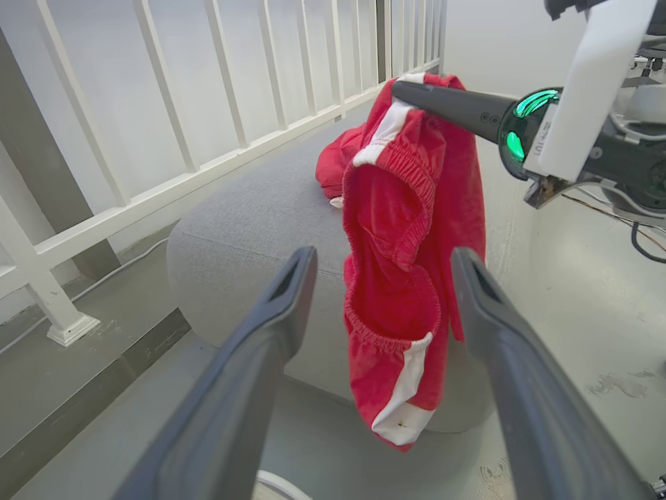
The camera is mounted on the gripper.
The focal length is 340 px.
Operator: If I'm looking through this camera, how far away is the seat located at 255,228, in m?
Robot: 0.49 metres or so.
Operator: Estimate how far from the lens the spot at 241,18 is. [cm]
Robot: The depth is 100 centimetres.
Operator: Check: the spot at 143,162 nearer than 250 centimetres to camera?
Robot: yes
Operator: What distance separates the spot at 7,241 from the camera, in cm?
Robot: Estimated at 59 centimetres.
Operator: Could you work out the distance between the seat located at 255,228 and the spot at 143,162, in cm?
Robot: Approximately 68 centimetres.
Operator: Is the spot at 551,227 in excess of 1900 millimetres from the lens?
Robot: no
